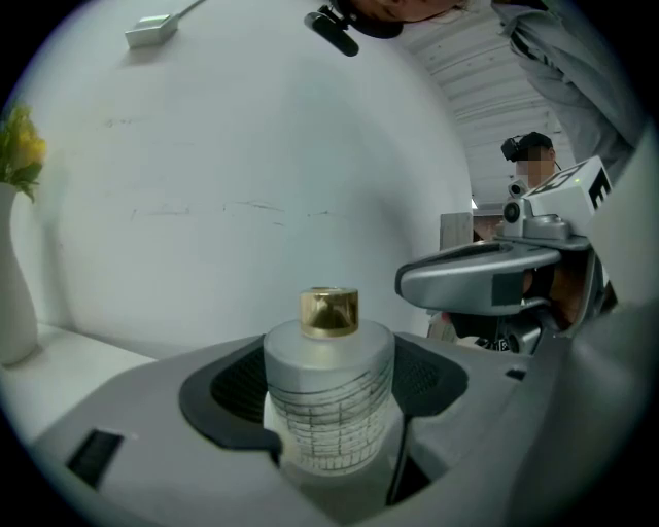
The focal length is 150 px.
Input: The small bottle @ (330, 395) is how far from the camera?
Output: About 74 mm
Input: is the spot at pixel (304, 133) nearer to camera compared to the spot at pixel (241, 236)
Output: No
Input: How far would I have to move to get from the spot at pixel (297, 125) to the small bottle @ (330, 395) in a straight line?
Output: About 370 mm
